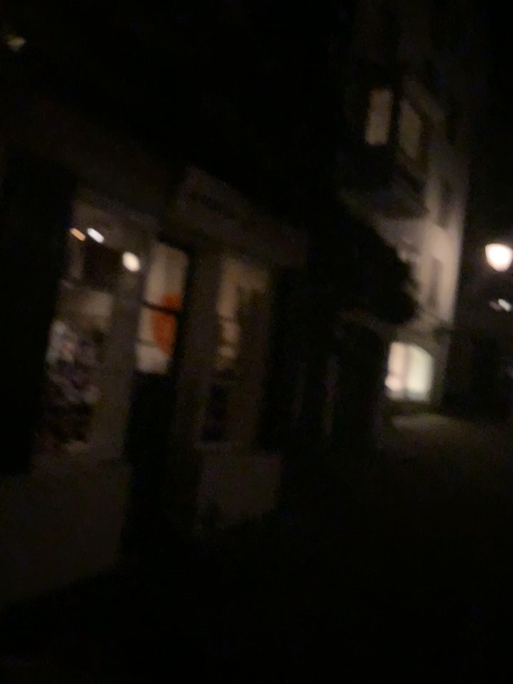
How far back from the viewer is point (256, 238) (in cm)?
478

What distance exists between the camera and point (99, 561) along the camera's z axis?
377 cm

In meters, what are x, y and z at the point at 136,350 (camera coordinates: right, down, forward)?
(-0.88, 0.11, 4.28)

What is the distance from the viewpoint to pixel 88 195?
3.52 m

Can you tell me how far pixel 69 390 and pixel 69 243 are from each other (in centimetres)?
99

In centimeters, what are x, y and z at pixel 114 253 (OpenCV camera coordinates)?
(-93, -54, 384)

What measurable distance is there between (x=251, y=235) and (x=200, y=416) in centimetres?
155

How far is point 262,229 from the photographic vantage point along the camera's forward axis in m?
4.76

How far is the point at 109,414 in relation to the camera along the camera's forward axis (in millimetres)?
4023

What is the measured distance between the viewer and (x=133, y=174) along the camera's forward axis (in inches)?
147

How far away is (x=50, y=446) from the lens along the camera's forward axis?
3.49 meters

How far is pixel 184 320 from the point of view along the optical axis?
4723mm

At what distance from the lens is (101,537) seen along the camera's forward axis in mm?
3785

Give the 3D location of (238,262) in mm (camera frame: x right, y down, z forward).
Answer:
(-147, -600, 4777)
